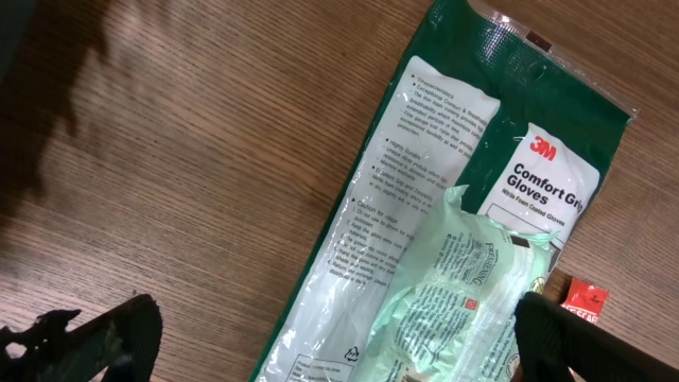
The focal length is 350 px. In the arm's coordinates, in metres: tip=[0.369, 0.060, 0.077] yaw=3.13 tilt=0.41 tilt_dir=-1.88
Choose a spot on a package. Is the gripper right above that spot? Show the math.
Package: pixel (493, 122)
Going straight down, the gripper lands at: (318, 244)
Offset right in the image ~ 0.091 m
Offset up in the image ~ 0.065 m
Image right, in the arm's axes = (cos(yaw), sin(yaw)) = (cos(3.13), sin(3.13)) = (-1.000, 0.012)
Image up, in the arm's axes = (-sin(yaw), cos(yaw)) = (-0.012, -1.000)
Move = offset right * image right + offset up * image up = 0.091 * (-1.000, 0.012) + 0.065 * (-0.012, -1.000) = (-0.092, -0.064) m
Goal = tip + move = (0.369, 0.060) + (-0.092, -0.064) = (0.277, -0.004) m
Distance to move = sqrt((-0.092)**2 + (-0.064)**2) = 0.112 m
Lined up (within 0.02 m)? 0.112 >= 0.02, so no
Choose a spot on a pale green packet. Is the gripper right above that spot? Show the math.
Pale green packet: pixel (470, 266)
Going straight down, the gripper lands at: (318, 244)
Offset right in the image ~ 0.065 m
Offset up in the image ~ -0.002 m
Image right, in the arm's axes = (cos(yaw), sin(yaw)) = (cos(3.13), sin(3.13)) = (-1.000, 0.012)
Image up, in the arm's axes = (-sin(yaw), cos(yaw)) = (-0.012, -1.000)
Move = offset right * image right + offset up * image up = 0.065 * (-1.000, 0.012) + (-0.002) * (-0.012, -1.000) = (-0.065, 0.003) m
Goal = tip + move = (0.369, 0.060) + (-0.065, 0.003) = (0.304, 0.063) m
Distance to move = sqrt((-0.065)**2 + 0.003**2) = 0.065 m
Lined up (within 0.02 m)? 0.065 >= 0.02, so no
